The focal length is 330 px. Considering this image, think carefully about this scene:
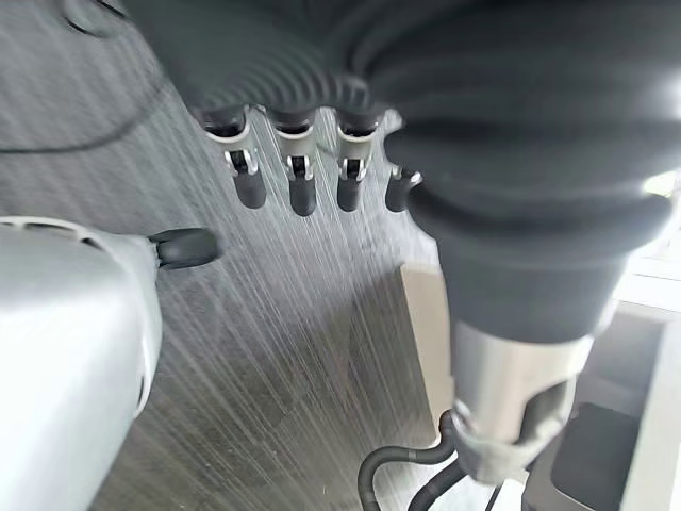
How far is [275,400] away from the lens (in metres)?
0.907

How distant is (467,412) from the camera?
7.6cm

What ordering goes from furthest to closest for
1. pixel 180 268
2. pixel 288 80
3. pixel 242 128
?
pixel 180 268 → pixel 242 128 → pixel 288 80

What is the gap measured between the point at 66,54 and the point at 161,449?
2.344ft

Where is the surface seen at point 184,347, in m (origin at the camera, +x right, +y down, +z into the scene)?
(-0.331, 0.148, 0.684)

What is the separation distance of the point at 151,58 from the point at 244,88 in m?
0.655

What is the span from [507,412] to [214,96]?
89 mm

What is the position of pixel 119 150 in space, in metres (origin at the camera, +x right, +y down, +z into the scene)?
(-0.370, -0.204, 0.546)

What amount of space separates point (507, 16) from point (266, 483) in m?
1.138

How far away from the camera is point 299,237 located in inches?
32.96

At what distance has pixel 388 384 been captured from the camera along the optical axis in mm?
1363

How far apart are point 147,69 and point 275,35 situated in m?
0.661

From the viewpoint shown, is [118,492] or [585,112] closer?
[585,112]

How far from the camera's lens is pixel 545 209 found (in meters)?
0.043

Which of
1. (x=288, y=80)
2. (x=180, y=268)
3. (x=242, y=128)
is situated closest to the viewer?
(x=288, y=80)

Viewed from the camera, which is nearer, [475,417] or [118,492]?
[475,417]

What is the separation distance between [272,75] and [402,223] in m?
1.147

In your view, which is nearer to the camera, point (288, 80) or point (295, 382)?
point (288, 80)

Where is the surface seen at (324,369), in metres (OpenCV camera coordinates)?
(-0.070, 0.296, 1.038)

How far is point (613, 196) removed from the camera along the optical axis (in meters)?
0.041

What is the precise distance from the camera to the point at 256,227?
2.439 ft

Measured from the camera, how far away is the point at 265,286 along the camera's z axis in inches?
31.30

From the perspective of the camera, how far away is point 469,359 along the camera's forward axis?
0.220 feet
